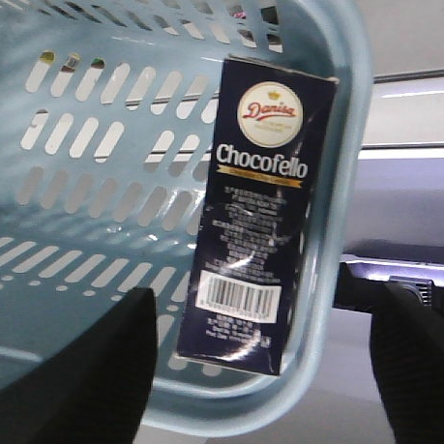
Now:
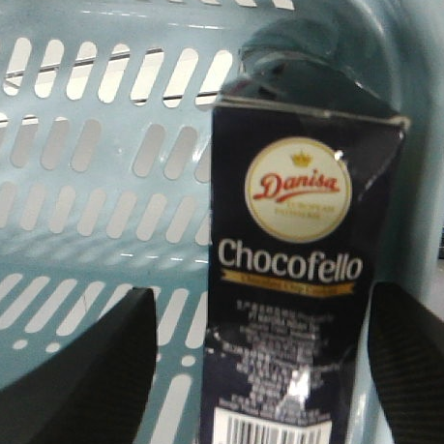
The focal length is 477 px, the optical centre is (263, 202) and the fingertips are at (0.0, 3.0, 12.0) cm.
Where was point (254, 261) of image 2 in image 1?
[239, 159]
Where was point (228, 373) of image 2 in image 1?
[214, 243]
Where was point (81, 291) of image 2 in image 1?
[85, 259]
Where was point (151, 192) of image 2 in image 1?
[155, 185]
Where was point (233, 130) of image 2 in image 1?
[234, 74]
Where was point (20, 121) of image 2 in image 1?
[59, 117]
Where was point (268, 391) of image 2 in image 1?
[240, 255]
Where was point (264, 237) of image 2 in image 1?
[247, 143]
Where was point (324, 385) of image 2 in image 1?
[277, 253]
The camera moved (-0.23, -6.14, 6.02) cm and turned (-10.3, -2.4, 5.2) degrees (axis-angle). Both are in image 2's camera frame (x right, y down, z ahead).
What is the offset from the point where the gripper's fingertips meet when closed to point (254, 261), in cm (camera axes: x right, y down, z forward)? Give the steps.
In image 1: (239, 159)
Lens distortion: small
With the camera's turn undone = (239, 159) rotated by (10.3, 2.4, -5.2) degrees = (251, 72)
Shift in y = 72 - 261 = -189 px
Pixels from centre = 72 - 202 = -130 px
Depth = (focal length × move down - pixels from centre × move ahead) / shift = (477 × (-6.14) - (-130) × 6.02) / (-189) = (-2928.78 - (-782.6)) / (-189) = -2146.18 / (-189) = 11.4 cm
Right of the camera = (x - centre x) × depth / focal length = (254 - 263) × 11.4 / 477 = -0.2 cm
Down from the camera = (y - centre y) × depth / focal length = (261 - 202) × 11.4 / 477 = 1.4 cm
From the fingertips = (right, down, depth) - fingertips = (-0.2, 1.4, 11.4) - (0.0, 3.0, 12.0) = (-0.2, -1.6, -0.6) cm
Between the fingers? maybe
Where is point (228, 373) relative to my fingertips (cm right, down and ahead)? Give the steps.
In image 1: (214, 243)
Lens distortion: small
With the camera's turn undone = (214, 243) rotated by (10.3, 2.4, -5.2) degrees = (234, 160)
Shift in y = 160 - 373 = -213 px
Pixels from centre = 160 - 202 = -42 px
Depth = (focal length × move down - pixels from centre × move ahead) / shift = (477 × (-6.14) - (-42) × 6.02) / (-213) = (-2928.78 - (-252.84)) / (-213) = -2675.94 / (-213) = 12.6 cm
Right of the camera = (x - centre x) × depth / focal length = (228 - 263) × 12.6 / 477 = -0.9 cm
Down from the camera = (y - centre y) × depth / focal length = (373 - 202) × 12.6 / 477 = 4.5 cm
From the fingertips = (right, down, depth) - fingertips = (-0.9, 4.5, 12.6) - (0.0, 3.0, 12.0) = (-0.9, 1.5, 0.6) cm
Between the fingers? maybe
